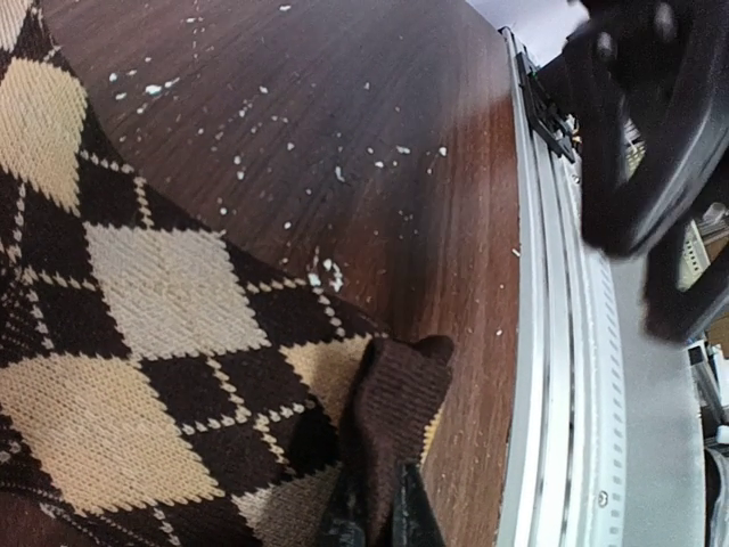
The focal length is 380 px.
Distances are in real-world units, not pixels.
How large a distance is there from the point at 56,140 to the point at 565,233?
0.298 m

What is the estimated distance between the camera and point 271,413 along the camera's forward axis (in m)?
0.086

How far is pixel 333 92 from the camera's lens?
0.516ft

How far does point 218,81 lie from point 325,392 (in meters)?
0.116

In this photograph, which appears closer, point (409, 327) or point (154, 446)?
point (154, 446)

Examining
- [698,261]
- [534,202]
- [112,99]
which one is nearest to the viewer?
[112,99]

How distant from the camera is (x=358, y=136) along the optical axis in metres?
0.156

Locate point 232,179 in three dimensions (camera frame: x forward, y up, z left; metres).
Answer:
(0.112, 0.033, 0.045)

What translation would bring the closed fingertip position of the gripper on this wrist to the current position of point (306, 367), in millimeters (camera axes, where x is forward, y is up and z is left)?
(3, 31, 18)

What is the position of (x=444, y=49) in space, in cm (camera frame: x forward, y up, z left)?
(26.4, 18.8, -5.6)

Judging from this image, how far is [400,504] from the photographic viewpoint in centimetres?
7.2

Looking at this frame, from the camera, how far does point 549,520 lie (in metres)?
0.143

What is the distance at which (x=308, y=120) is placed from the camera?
0.463 feet

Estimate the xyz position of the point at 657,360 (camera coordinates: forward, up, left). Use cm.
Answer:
(32.4, -8.1, -29.9)

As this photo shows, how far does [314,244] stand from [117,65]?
9.7 centimetres

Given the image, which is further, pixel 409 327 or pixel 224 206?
pixel 409 327

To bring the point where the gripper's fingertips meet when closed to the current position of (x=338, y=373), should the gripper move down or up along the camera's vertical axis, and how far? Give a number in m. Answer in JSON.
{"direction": "up", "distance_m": 0.028}

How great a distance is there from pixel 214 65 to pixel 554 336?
21.1 centimetres

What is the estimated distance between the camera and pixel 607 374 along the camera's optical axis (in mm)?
224

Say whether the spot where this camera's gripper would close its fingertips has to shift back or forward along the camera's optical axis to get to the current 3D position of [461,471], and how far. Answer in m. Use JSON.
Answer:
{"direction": "forward", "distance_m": 0.032}

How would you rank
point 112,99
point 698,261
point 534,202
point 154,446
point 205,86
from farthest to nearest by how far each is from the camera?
point 698,261 > point 534,202 > point 205,86 > point 112,99 > point 154,446

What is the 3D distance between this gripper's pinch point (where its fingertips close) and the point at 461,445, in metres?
0.048

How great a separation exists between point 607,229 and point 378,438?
0.067 m

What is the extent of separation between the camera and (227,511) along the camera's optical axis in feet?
0.231

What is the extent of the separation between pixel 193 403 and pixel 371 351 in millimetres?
46

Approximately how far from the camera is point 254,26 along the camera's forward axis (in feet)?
0.472

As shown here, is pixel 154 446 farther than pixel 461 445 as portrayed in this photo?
No
